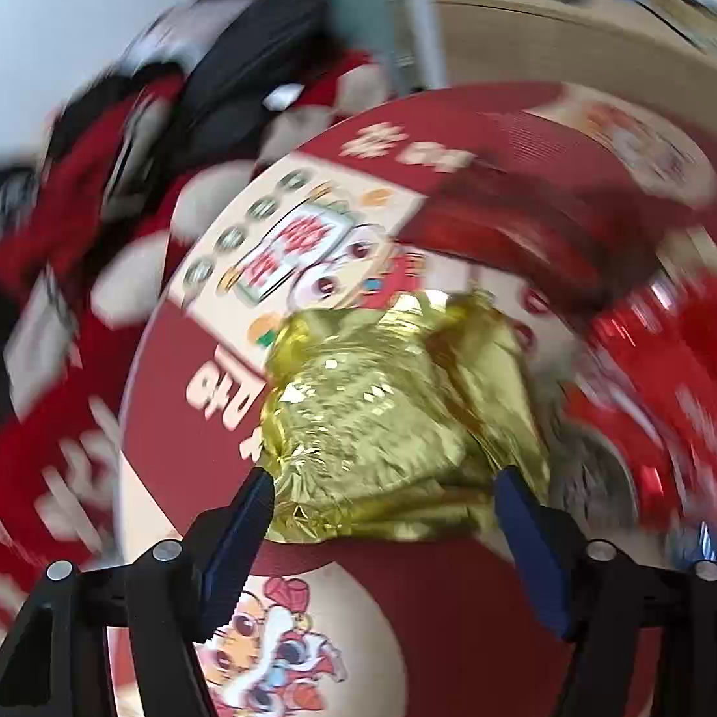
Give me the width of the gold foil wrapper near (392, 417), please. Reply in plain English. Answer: Something like 4.3 in.
